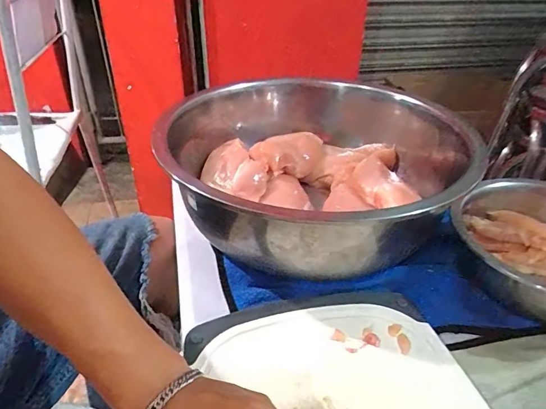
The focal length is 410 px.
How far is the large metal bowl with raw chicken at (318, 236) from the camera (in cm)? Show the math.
Endpoints: (151, 141), (485, 171)
True size ≈ 43.6 cm
Apparent size = √((485 − 151)² + (171 − 141)²) = 335 px
Depth = focal length × true size / apparent size = 410 × 43.6 / 335 = 53.4 cm
